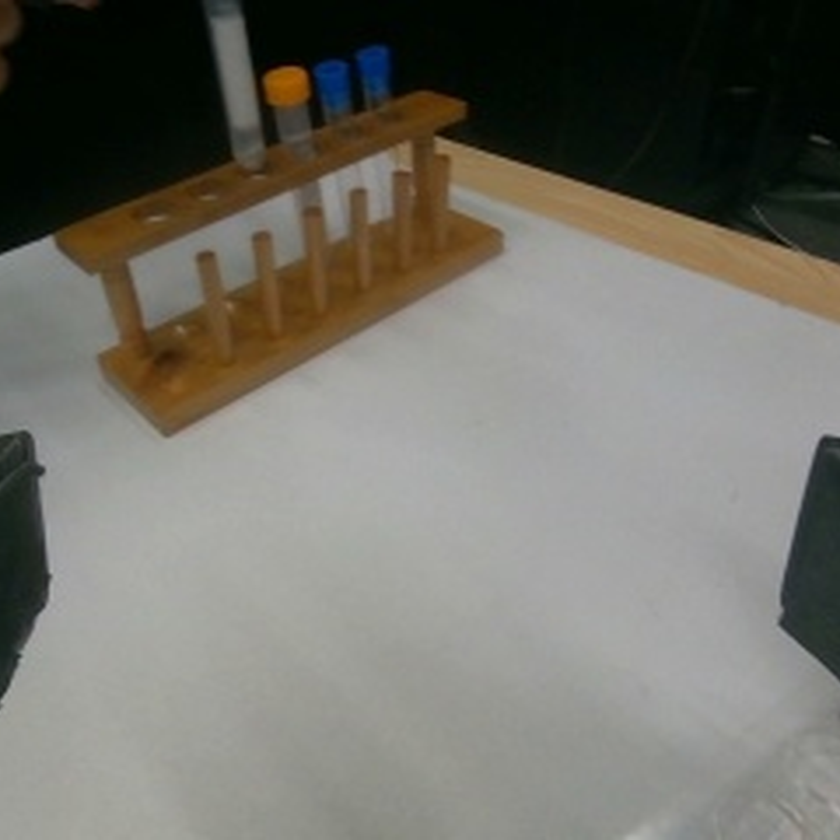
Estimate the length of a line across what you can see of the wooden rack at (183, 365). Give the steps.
True span ≈ 19.2 cm
Opposite edges: (117, 330), (447, 203)
Apparent span = √((447 − 117)² + (330 − 203)²) = 354 px
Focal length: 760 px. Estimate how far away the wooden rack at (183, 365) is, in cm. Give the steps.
Distance = focal length × true span / apparent span = 760 × 19.2 / 354 = 41.2 cm
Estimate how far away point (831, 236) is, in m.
1.632
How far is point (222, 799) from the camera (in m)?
0.231
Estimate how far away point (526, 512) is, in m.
0.308
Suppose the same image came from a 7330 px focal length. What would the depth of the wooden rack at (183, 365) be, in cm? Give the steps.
Distance = focal length × true span / apparent span = 7330 × 19.2 / 354 = 397.6 cm
